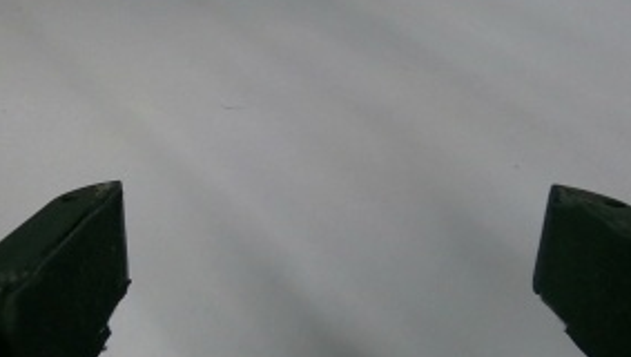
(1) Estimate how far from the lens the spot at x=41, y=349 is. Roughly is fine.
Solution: Roughly 6 cm.
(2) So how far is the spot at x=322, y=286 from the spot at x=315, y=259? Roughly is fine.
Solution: Roughly 1 cm in a straight line.
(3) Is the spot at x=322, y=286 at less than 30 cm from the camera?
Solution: Yes
